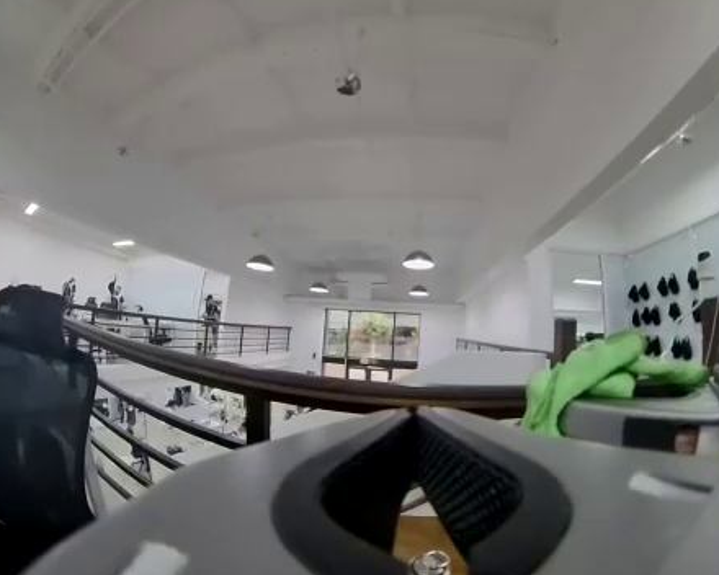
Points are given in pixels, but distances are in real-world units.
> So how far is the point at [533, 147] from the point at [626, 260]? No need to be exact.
2.5 m
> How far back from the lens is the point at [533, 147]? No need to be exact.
2.0 m
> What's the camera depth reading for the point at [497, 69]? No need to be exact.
1.8 m
